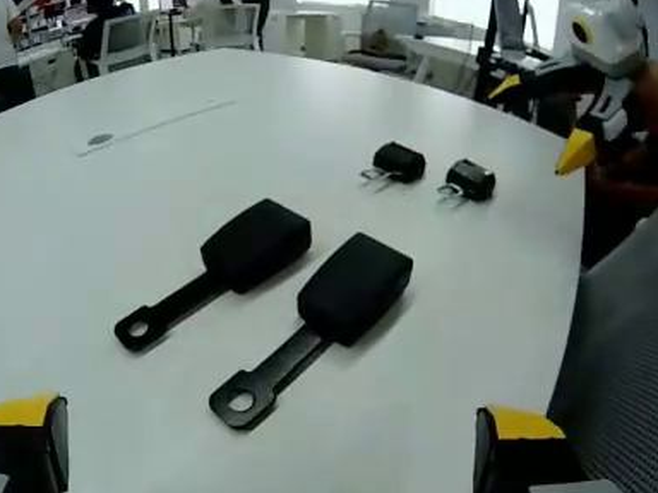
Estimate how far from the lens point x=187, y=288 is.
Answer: 22.9 cm
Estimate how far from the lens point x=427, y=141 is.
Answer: 49.6 cm
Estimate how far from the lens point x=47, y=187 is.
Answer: 30.3 cm
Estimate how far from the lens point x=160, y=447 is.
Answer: 14.6 cm
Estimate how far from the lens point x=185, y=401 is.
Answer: 17.0 cm
